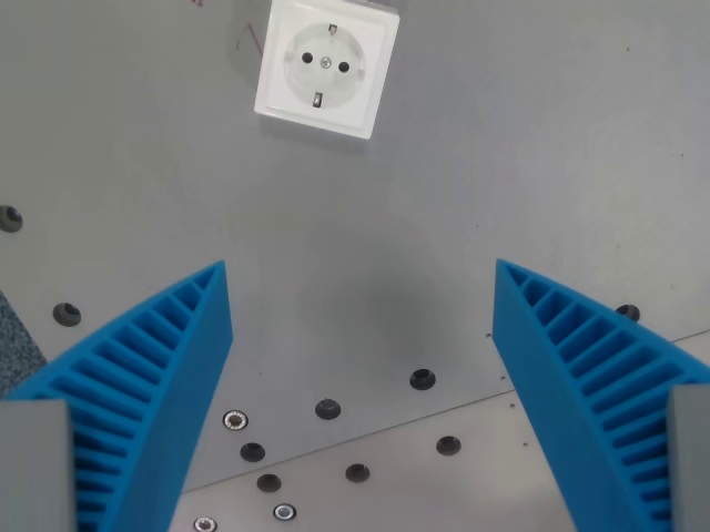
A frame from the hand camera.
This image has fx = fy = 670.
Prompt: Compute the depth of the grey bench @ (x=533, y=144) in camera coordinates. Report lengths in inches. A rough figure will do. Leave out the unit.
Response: 16

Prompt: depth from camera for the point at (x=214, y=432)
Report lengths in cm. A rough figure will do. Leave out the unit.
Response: 48

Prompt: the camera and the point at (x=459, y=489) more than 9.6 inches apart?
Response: yes

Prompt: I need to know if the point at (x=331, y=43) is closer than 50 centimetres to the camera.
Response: yes

